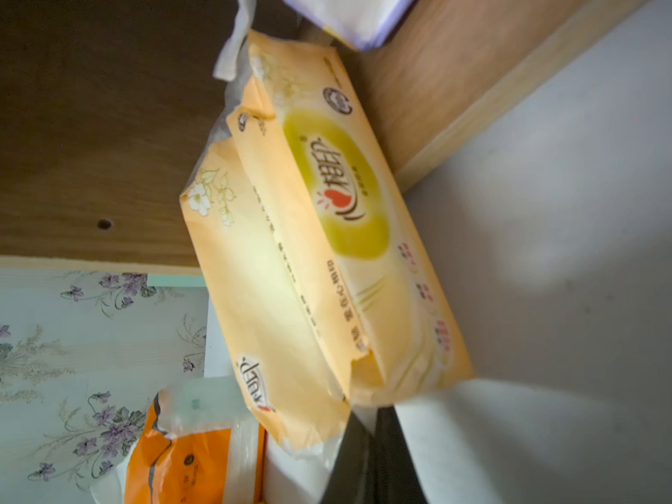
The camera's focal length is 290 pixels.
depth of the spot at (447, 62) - 0.077 m
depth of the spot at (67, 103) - 0.145 m
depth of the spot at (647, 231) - 0.054 m
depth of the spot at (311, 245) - 0.084 m
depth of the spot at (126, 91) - 0.158 m
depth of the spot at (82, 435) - 0.473 m
